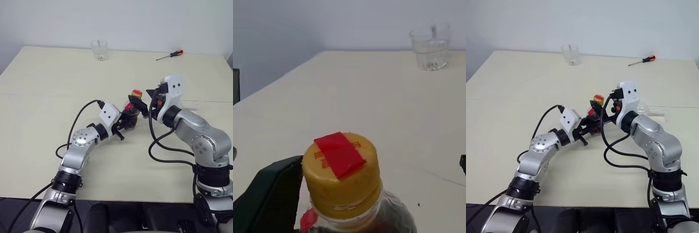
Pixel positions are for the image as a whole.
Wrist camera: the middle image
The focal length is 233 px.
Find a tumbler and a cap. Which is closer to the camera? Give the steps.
Tumbler: pixel (431, 48), depth ≈ 47.9 cm
Cap: pixel (341, 174), depth ≈ 7.5 cm
Depths: 7.5 < 47.9
Closer: cap
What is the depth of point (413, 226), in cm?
12.0
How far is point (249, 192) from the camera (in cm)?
6.7
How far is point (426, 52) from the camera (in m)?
0.483
